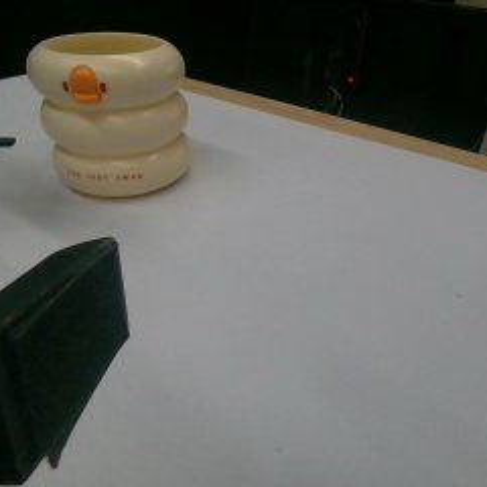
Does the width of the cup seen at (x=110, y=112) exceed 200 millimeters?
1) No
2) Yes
1

